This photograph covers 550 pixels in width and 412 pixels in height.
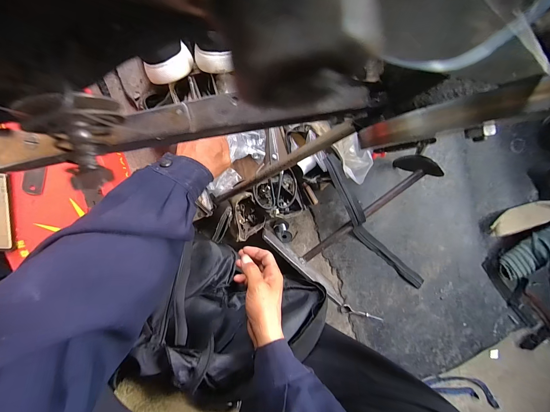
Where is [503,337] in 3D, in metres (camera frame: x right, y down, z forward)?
(0.589, 0.338, 0.653)

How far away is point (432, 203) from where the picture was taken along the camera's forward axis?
2.130 ft

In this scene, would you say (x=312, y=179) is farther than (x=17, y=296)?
Yes

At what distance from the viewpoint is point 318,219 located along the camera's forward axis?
2.114ft

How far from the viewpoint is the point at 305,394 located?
307 mm

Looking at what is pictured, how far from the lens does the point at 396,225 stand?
65.8cm

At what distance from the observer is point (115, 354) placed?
0.292 meters

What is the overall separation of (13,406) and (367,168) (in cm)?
57.3

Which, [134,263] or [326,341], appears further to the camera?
[326,341]

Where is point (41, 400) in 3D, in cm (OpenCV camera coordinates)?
(-17.1, 14.3, 18.6)

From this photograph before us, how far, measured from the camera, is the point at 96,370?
258mm

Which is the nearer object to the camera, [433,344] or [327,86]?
[327,86]

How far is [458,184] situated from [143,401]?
0.821m

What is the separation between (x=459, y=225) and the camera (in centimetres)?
66.2

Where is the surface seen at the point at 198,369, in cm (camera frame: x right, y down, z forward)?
(-10.4, 22.2, 34.4)

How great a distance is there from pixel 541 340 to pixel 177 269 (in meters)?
0.869

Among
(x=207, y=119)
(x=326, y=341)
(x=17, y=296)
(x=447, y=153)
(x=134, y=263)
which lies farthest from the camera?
(x=447, y=153)

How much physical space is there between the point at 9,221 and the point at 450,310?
97.3 centimetres

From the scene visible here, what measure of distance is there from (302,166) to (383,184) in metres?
0.259

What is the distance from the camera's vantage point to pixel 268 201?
1.863 ft

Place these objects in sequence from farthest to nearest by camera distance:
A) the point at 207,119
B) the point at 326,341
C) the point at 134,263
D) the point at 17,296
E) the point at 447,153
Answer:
the point at 447,153 → the point at 326,341 → the point at 134,263 → the point at 17,296 → the point at 207,119

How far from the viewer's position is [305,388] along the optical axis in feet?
1.031

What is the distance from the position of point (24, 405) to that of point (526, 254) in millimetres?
866
